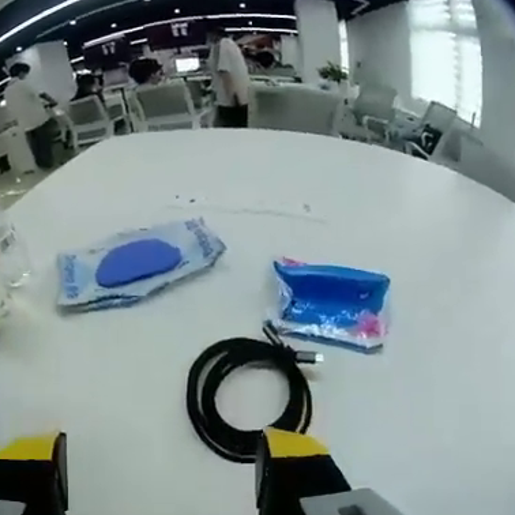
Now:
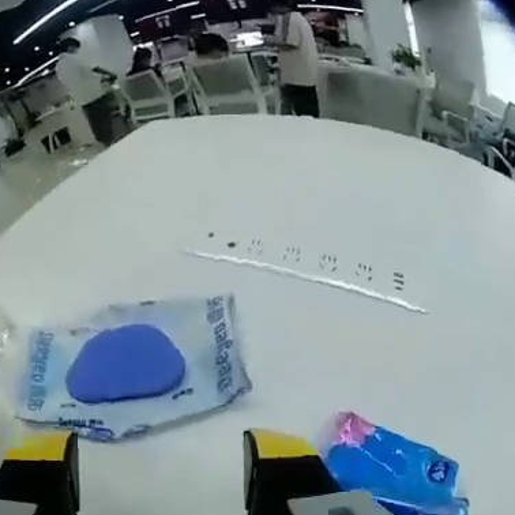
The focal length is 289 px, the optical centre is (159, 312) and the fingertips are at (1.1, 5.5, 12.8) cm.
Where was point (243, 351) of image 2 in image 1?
[217, 235]
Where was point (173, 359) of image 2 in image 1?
[171, 251]
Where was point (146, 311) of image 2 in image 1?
[145, 232]
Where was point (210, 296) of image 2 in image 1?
[186, 220]
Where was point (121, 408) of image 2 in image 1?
[141, 282]
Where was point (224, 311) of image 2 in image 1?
[198, 224]
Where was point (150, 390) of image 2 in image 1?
[160, 268]
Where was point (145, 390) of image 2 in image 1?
[157, 269]
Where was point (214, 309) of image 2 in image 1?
[191, 225]
